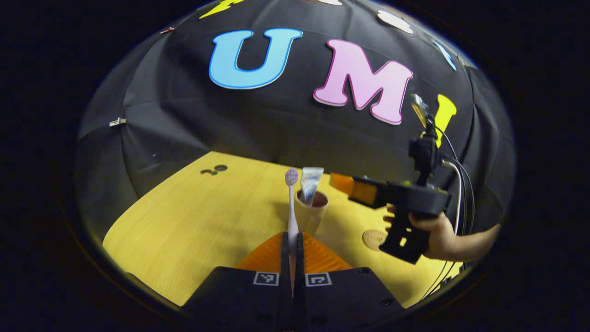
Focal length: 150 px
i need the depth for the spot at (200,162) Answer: 52 centimetres, roughly.
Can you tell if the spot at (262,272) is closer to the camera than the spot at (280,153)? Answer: yes
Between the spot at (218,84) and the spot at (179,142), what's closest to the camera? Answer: The spot at (218,84) sits closer.
